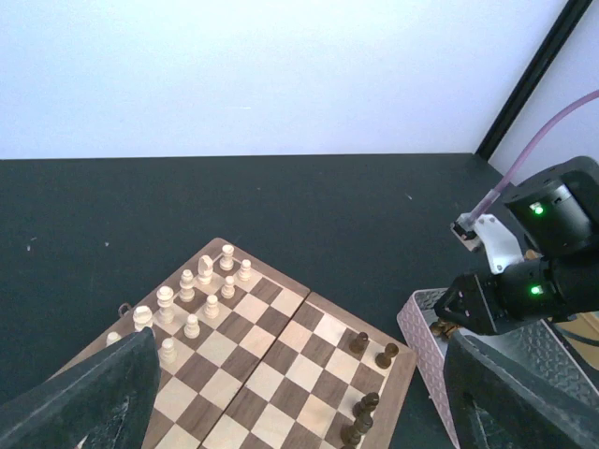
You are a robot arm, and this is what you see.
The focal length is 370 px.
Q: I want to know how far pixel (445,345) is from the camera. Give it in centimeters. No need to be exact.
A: 46 centimeters
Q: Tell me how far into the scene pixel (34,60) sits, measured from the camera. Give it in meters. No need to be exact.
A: 0.49 meters
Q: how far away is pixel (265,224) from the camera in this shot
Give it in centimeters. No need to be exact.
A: 56 centimeters
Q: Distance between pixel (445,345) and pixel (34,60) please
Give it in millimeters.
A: 659 millimeters
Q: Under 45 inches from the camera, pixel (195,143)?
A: yes
